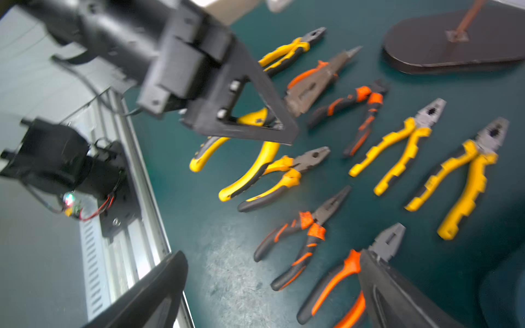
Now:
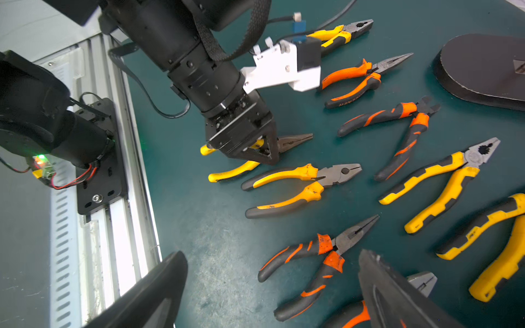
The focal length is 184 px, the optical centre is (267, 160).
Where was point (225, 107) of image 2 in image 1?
moved
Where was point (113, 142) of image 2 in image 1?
[124, 174]
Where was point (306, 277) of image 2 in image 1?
[296, 251]
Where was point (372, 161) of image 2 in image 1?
[340, 143]
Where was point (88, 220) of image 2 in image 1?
[111, 241]
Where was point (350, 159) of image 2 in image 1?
[320, 145]
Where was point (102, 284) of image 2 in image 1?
hidden
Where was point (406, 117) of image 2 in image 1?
[364, 100]
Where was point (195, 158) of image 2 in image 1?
[192, 174]
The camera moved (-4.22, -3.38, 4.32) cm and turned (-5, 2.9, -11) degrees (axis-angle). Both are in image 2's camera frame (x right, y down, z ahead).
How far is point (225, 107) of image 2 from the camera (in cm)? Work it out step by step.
Match in image 1: it moved, so can't triangulate
Depth ~ 18.3 cm
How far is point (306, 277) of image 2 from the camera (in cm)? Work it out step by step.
Match in image 1: (296, 251)
Lens distortion: small, but non-square pixels can throw off triangulation
Depth ~ 22.5 cm
